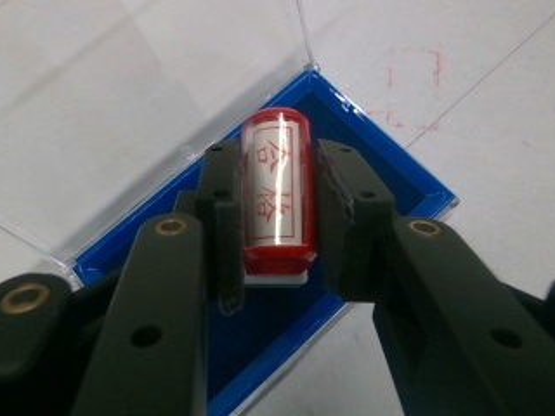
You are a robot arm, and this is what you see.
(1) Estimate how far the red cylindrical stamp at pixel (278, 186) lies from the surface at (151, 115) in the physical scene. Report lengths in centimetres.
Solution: ~10.4 centimetres
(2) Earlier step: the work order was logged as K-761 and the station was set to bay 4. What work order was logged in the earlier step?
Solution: Work order K-761
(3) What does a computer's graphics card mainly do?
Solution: It processes and produces the images shown on the screen.
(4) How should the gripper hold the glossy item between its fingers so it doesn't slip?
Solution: Grip it firmly and evenly on both sides, and keep it steady while moving it.
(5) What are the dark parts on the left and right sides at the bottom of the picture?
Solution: They are the fingers of the gripper.
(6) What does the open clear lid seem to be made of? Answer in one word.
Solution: Plastic
